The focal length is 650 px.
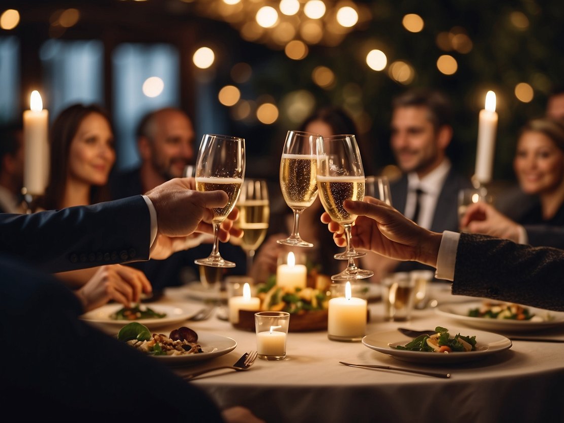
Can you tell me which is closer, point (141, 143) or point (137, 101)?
point (141, 143)

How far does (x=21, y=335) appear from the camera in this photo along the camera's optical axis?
0.93m

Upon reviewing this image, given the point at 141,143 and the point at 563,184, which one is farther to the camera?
the point at 141,143

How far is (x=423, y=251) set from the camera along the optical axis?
76.1 inches

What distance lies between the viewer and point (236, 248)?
3887 mm

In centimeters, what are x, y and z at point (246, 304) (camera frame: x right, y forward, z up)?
(-11, 213, -30)

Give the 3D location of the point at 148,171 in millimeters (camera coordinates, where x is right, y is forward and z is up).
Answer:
(-990, 4859, 297)

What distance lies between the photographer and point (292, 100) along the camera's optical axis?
276 inches

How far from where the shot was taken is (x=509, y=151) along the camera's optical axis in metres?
6.28

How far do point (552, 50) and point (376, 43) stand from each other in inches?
68.2

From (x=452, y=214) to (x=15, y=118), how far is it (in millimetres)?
4658

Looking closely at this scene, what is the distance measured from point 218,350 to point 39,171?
1.25m

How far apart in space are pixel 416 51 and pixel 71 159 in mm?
3959

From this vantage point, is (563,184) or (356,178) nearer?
(356,178)

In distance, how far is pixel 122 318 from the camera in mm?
2119

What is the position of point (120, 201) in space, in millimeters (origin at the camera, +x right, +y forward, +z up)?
(-437, 1774, 28)

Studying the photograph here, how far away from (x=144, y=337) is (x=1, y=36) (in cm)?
624

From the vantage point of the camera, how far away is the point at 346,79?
6729 millimetres

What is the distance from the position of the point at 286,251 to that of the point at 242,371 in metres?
1.13

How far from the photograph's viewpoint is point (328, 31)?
605 centimetres

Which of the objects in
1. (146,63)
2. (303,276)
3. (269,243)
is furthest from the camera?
(146,63)

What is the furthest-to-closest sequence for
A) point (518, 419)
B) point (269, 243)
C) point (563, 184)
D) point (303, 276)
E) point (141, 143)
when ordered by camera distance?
point (141, 143), point (563, 184), point (269, 243), point (303, 276), point (518, 419)

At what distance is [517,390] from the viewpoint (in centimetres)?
154
